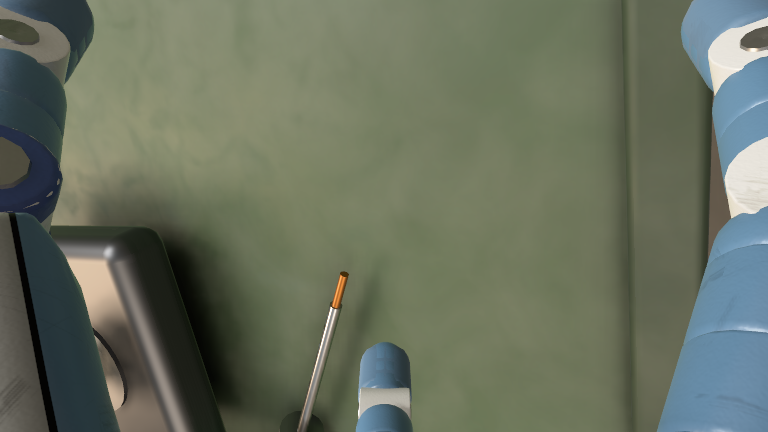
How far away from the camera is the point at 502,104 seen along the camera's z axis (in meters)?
0.20

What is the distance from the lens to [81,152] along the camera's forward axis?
0.33 metres

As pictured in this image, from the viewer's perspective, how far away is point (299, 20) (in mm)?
222

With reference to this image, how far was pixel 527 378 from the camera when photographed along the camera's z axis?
0.777 feet

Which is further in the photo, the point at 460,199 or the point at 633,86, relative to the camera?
the point at 460,199

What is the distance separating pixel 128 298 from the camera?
0.27 meters

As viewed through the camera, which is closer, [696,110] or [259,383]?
[696,110]

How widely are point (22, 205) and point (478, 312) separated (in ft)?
0.65

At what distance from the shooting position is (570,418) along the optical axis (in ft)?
0.77

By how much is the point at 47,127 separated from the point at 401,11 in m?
0.15

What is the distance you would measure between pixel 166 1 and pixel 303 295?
6.52 inches

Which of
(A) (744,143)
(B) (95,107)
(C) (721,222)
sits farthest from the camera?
(C) (721,222)

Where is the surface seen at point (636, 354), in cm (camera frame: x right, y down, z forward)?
(9.6, 5.3, 19.4)

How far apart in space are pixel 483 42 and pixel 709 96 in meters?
0.08

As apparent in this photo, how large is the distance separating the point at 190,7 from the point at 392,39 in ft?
0.36

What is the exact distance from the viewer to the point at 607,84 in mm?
178

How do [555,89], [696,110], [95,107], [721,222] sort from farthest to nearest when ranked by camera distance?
[721,222] → [95,107] → [555,89] → [696,110]

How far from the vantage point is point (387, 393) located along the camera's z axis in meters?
0.16

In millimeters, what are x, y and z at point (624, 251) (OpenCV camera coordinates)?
(93, 14, 196)

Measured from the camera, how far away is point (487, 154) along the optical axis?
20.7 cm

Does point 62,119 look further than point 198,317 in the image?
No

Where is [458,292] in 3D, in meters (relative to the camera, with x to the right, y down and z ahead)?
(0.035, 0.036, 0.236)

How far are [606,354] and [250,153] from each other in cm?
19.3
